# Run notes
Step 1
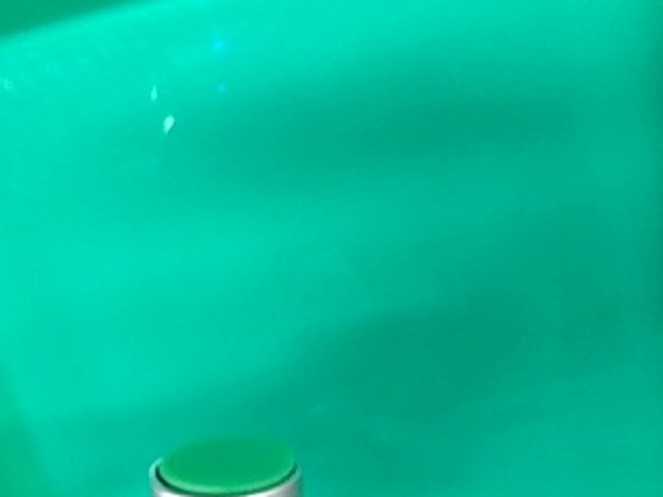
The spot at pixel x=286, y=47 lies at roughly 22.3cm from the camera.
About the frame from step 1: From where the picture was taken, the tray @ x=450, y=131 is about 23.5cm away.
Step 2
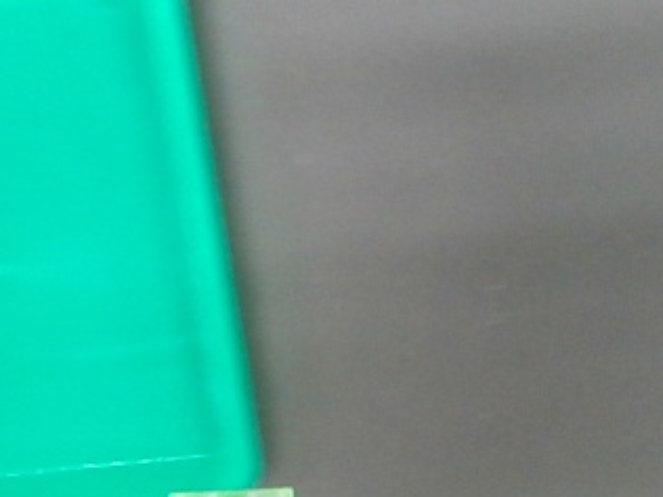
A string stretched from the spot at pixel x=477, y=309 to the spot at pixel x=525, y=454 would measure 11.0cm.
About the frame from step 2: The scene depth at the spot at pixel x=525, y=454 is 51.2cm.
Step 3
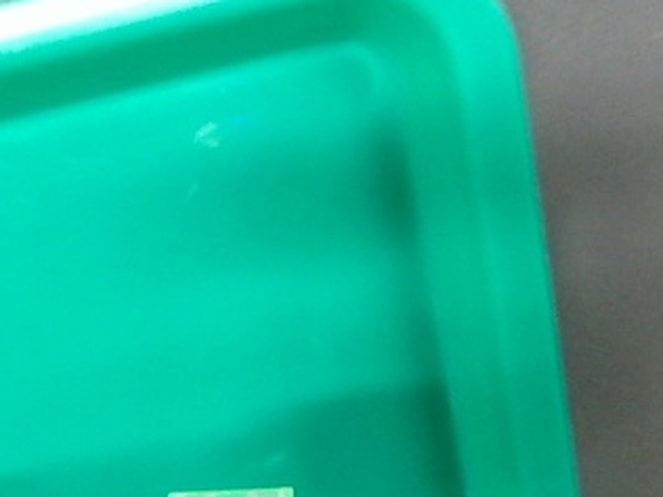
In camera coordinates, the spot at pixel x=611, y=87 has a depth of 22.1cm.
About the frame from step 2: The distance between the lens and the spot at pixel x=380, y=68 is 41.9cm.
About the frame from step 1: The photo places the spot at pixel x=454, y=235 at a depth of 24.3cm.
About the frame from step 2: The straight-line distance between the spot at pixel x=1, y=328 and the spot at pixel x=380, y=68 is 25.9cm.
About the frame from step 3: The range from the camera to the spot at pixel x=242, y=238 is 21.8cm.
